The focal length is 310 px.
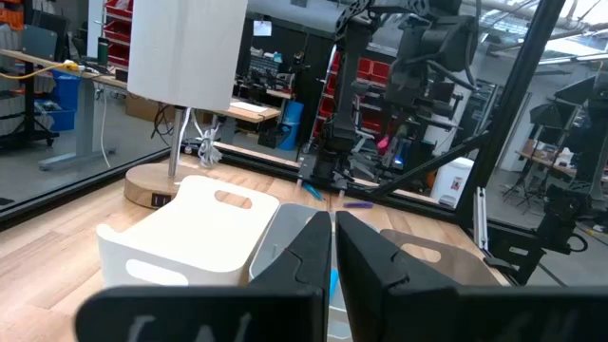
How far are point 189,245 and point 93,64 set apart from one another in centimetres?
232.3

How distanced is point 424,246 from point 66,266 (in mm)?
429

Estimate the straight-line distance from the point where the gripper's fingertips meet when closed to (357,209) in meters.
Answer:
0.60

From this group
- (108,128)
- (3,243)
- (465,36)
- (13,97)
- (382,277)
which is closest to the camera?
(382,277)

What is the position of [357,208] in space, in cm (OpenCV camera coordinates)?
(11.7, 7.9, 70.6)

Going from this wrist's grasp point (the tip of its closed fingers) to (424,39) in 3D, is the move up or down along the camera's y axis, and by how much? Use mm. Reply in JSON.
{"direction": "up", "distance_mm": 232}

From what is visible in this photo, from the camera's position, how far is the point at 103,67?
2049 millimetres

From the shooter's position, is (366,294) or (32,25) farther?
(32,25)

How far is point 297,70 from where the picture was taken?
3478 mm

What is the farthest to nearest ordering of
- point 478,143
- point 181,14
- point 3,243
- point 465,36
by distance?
point 478,143 → point 465,36 → point 181,14 → point 3,243

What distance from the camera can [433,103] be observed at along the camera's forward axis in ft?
1.70

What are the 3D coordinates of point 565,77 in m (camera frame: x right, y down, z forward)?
(3.257, -1.214, 3.824)

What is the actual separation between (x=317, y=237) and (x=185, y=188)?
14.52 inches

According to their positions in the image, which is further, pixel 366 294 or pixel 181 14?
pixel 181 14

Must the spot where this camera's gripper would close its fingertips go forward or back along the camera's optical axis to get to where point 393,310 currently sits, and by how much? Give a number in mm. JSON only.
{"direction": "back", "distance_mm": 54}

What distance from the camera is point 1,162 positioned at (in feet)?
6.43

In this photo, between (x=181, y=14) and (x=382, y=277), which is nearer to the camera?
(x=382, y=277)

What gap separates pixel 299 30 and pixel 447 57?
3.30 meters

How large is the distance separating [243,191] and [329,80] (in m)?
3.21

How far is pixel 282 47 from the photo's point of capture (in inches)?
135.93

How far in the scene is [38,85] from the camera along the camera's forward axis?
219.6cm

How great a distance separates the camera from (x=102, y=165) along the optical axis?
2.30m

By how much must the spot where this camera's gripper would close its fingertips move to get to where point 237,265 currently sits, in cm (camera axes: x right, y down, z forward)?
(-7.1, 6.2, 16.1)

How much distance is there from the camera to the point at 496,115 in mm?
712

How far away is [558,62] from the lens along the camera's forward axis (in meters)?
3.91

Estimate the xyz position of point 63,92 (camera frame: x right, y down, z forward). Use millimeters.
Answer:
(-1986, -663, 2479)

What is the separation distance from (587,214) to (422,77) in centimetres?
59.9
